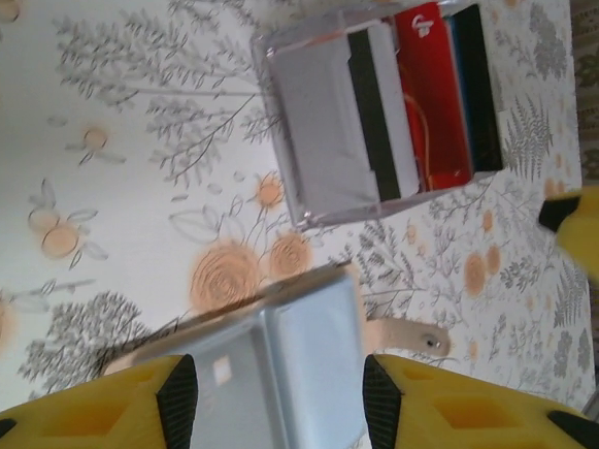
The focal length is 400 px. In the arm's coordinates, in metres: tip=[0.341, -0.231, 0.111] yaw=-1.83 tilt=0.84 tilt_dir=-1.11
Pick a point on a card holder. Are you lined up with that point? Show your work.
Card holder: pixel (290, 359)
Where the gripper would land if lowered vertically: (133, 320)
Offset right in the image ≈ 0.077 m
Offset up in the image ≈ -0.027 m
Image right, in the arm's axes = (cos(yaw), sin(yaw)) = (cos(-1.83), sin(-1.83)) = (-0.256, -0.967)
Image up, in the arm's axes = (-sin(yaw), cos(yaw)) = (0.967, -0.256)
Move = offset right * image right + offset up * image up = 0.077 * (-0.256, -0.967) + (-0.027) * (0.967, -0.256) = (-0.046, -0.068) m
Goal = tip + move = (0.341, -0.231) + (-0.046, -0.068) = (0.295, -0.299) m
Length of the move = sqrt((-0.046)^2 + (-0.068)^2) = 0.082 m
Lined up (within 0.02 m)? 0.082 >= 0.02, so no
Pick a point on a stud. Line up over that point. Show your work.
Stud: pixel (430, 342)
Where the gripper would land if lowered vertically: (133, 320)
Offset right in the image ≈ 0.157 m
Offset up in the image ≈ -0.027 m
Image right, in the arm's axes = (cos(yaw), sin(yaw)) = (cos(-1.83), sin(-1.83)) = (-0.256, -0.967)
Image up, in the arm's axes = (-sin(yaw), cos(yaw)) = (0.967, -0.256)
Move = offset right * image right + offset up * image up = 0.157 * (-0.256, -0.967) + (-0.027) * (0.967, -0.256) = (-0.066, -0.145) m
Goal = tip + move = (0.341, -0.231) + (-0.066, -0.145) = (0.275, -0.376) m
Length of the move = sqrt((-0.066)^2 + (-0.145)^2) = 0.159 m
Lined up to begin with (within 0.02 m)? 0.159 >= 0.02, so no
